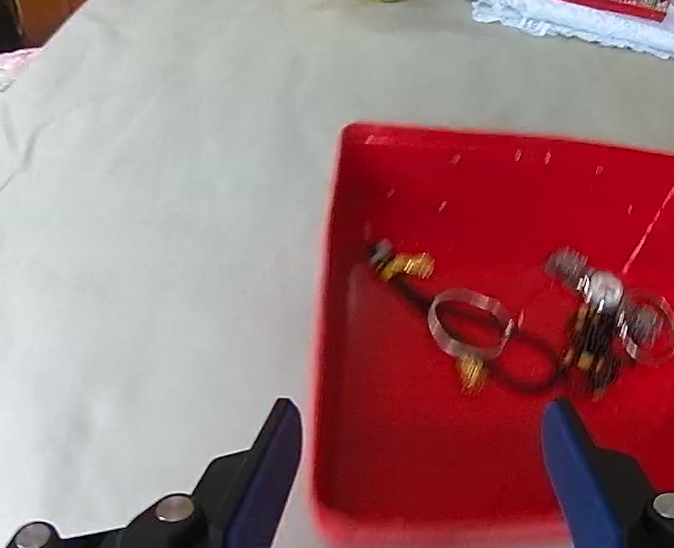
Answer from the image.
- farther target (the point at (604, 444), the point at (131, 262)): The point at (131, 262).
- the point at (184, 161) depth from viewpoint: 378 millimetres.
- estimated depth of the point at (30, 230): 342 millimetres.
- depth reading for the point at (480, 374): 267 millimetres.
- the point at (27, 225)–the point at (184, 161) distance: 137 millimetres.
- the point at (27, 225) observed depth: 345 millimetres.
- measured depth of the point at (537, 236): 331 millimetres.
